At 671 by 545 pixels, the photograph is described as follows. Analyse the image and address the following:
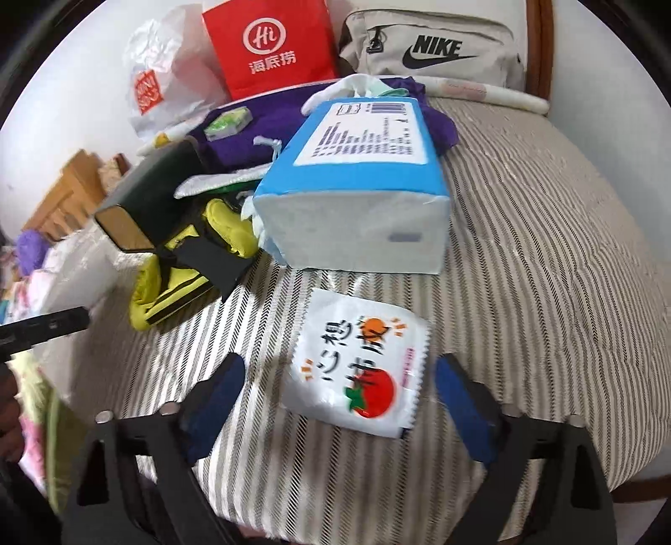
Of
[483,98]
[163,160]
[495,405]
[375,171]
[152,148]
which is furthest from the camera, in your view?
[152,148]

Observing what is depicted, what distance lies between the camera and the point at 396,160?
4.27 inches

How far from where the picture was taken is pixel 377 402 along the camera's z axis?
0.360 feet

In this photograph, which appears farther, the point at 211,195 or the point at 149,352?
the point at 211,195

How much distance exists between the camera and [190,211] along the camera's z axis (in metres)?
0.226

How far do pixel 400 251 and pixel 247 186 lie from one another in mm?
128

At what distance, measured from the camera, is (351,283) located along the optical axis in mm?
149

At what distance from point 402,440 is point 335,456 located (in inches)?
1.23

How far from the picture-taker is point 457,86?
1.003 ft

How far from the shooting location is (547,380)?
98 millimetres

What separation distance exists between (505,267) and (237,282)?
6.33 inches

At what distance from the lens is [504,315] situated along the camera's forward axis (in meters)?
0.123

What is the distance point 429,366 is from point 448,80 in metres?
0.452

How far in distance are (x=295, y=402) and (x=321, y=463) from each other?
3.3 cm

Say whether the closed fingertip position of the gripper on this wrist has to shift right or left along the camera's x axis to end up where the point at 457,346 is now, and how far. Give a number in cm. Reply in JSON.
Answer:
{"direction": "right", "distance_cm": 5.8}

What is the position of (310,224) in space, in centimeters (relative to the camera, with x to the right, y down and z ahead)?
(-1.4, -2.9, 12.0)

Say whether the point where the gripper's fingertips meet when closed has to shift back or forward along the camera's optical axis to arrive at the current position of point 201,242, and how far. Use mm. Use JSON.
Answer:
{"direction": "forward", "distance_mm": 29}

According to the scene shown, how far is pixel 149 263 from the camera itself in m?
0.155

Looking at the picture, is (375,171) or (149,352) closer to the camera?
(375,171)

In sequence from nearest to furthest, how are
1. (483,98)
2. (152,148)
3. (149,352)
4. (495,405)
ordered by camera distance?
(495,405)
(149,352)
(483,98)
(152,148)

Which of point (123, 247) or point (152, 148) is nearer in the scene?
point (123, 247)

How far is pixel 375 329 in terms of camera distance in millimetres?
126

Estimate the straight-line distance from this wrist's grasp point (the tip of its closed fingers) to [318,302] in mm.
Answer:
33

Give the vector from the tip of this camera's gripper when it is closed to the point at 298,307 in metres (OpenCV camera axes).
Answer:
(-0.025, -0.024, 0.015)

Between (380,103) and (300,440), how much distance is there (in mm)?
230

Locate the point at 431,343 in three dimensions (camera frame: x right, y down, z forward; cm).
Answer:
(4.5, 2.9, 12.2)

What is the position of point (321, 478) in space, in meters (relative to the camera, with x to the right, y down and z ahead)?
(-0.009, 0.087, 0.093)
